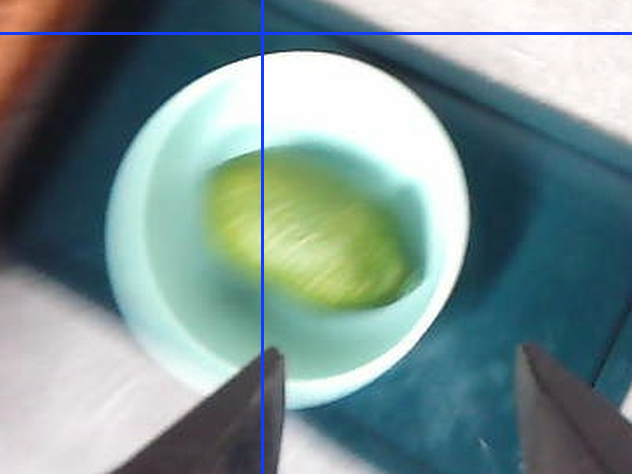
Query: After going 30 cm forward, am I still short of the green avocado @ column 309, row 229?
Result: Nope
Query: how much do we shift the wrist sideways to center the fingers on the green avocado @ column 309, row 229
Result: Centering the tool tip on the green avocado @ column 309, row 229 calls for a sideways translation of 3.1 cm to the left.
